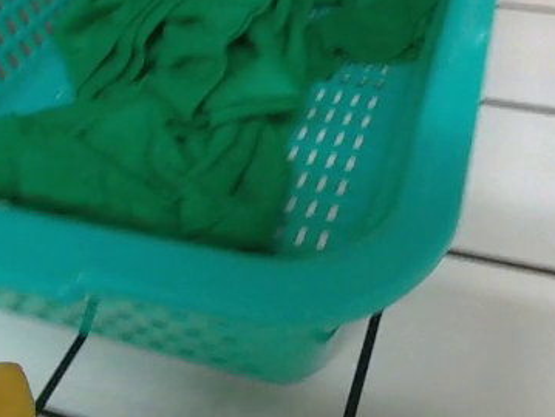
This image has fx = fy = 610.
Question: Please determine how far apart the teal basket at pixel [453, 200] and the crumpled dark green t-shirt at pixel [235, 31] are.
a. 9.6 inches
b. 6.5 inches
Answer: b. 6.5 inches

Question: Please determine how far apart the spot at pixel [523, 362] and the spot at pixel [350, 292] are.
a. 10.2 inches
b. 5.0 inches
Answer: b. 5.0 inches

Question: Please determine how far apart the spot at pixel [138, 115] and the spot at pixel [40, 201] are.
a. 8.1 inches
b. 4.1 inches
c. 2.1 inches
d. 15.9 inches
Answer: c. 2.1 inches

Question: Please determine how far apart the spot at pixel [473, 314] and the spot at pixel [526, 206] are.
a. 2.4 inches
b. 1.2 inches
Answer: a. 2.4 inches

